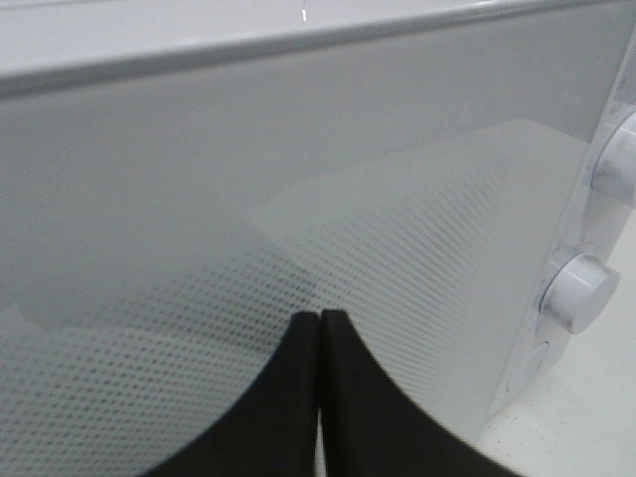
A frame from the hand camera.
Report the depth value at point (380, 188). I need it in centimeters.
12.3
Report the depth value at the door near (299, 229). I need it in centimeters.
11.1
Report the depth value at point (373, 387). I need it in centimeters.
8.2
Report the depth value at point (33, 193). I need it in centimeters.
7.6
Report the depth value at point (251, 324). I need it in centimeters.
11.6
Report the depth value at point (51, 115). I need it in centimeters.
7.3
